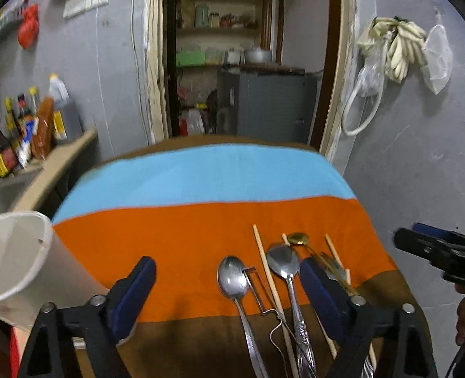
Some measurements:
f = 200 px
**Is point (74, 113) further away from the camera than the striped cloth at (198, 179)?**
yes

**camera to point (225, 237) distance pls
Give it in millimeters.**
approximately 233 millimeters

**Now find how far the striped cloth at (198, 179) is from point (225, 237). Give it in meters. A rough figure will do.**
approximately 0.12 meters

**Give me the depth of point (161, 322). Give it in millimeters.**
approximately 149 millimeters

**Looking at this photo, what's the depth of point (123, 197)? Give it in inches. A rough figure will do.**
approximately 11 inches

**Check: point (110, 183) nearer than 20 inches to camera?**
yes

